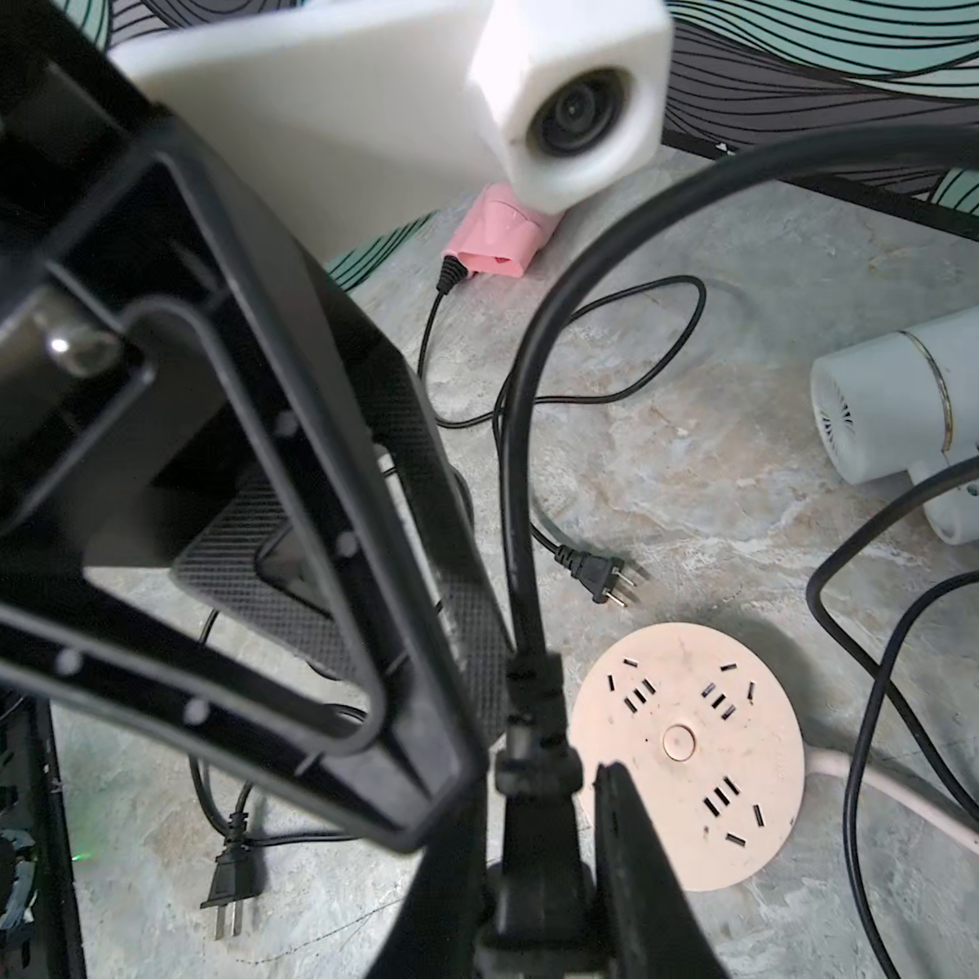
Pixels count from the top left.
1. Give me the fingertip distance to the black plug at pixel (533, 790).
1.3 centimeters.
